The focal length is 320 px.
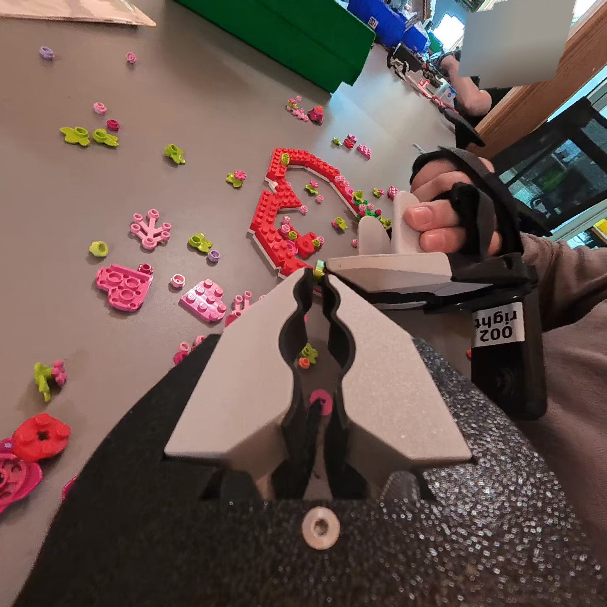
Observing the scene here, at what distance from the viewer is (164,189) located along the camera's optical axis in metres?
0.22

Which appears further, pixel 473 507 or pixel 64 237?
pixel 64 237

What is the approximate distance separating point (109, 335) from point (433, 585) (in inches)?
6.20

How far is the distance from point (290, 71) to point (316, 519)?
598 millimetres

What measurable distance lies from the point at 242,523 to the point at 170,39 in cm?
45.5

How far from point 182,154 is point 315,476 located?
0.24 m

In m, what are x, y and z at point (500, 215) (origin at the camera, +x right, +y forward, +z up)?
(0.133, 0.208, 0.059)

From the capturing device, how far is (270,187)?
29.1 centimetres

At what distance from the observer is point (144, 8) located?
357mm

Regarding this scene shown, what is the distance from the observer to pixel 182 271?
19.5 cm

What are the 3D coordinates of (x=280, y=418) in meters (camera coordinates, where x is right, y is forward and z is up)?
(-0.005, 0.071, -0.026)

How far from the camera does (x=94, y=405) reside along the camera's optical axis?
13.6cm

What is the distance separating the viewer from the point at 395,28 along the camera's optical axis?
57.85 inches

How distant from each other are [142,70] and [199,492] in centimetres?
35.5

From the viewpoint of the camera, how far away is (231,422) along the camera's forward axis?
71 millimetres

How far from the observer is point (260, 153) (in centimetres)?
31.9

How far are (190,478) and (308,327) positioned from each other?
0.541ft

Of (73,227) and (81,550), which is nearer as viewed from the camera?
(81,550)

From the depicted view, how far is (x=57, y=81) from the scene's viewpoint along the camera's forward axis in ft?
0.75

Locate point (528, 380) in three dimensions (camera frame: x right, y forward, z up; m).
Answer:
(0.146, 0.199, -0.050)
